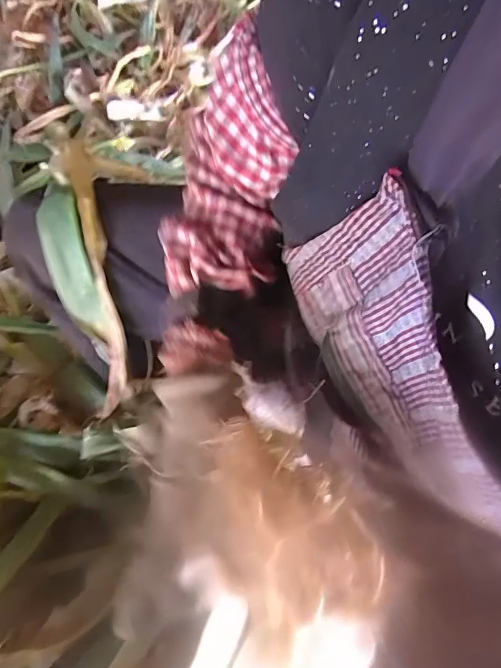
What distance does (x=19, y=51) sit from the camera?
114.6 cm

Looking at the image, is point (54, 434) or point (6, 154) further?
point (6, 154)

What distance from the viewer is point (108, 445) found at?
507 millimetres

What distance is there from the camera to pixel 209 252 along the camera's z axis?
0.303m

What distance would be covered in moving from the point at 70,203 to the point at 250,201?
0.197 meters

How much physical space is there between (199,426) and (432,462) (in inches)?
5.51

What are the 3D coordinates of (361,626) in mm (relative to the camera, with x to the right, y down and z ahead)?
(47, 123, 175)

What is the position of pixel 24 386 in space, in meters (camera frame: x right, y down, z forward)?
(-0.303, 0.071, 0.559)

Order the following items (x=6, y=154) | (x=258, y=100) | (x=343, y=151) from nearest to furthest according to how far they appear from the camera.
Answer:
(x=343, y=151) → (x=258, y=100) → (x=6, y=154)

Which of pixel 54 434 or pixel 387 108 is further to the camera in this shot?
pixel 54 434

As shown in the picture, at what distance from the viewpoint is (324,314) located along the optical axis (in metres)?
0.267

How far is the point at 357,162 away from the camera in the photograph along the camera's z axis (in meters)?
0.205

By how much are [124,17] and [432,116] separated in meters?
1.401

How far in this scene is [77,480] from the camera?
1.649ft

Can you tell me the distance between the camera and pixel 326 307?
0.262 m

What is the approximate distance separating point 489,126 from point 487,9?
38 millimetres

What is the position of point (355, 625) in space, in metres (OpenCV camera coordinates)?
(0.044, 0.123, 0.176)

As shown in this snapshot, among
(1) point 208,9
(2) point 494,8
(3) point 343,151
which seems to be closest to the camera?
(2) point 494,8

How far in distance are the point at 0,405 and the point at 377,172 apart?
1.747ft

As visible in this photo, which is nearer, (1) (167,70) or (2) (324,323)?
(2) (324,323)

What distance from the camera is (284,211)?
10.42 inches

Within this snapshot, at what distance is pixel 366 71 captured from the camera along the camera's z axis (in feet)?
0.578

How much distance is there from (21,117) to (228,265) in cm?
111.2
